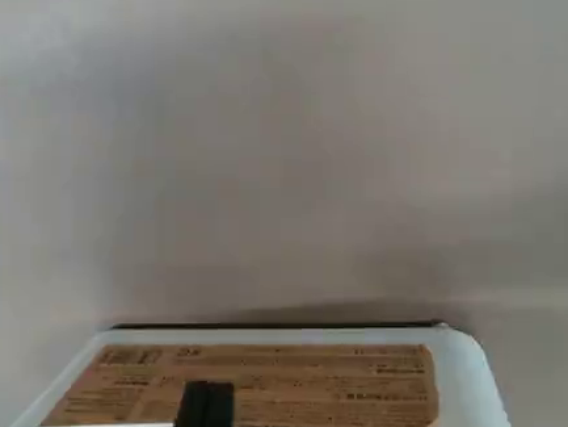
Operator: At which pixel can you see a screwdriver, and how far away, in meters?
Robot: Not in view
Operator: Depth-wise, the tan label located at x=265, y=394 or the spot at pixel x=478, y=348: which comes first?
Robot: tan label located at x=265, y=394
